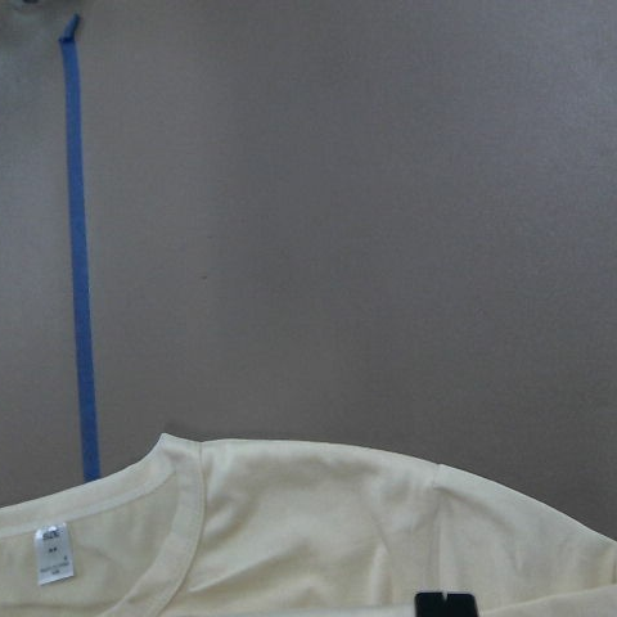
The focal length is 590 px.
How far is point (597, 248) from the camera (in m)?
0.26
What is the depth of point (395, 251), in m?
0.28
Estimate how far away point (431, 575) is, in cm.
24.7
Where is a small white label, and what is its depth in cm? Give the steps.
Pixel: (53, 546)
Edge pixels: (51, 525), (56, 580)
Apparent size = √((56 − 51)² + (580 − 525)²) = 55 px
Physical size ≈ 2.7 cm
Depth = focal length × physical size / apparent size = 590 × 2.7 / 55 = 29.0 cm
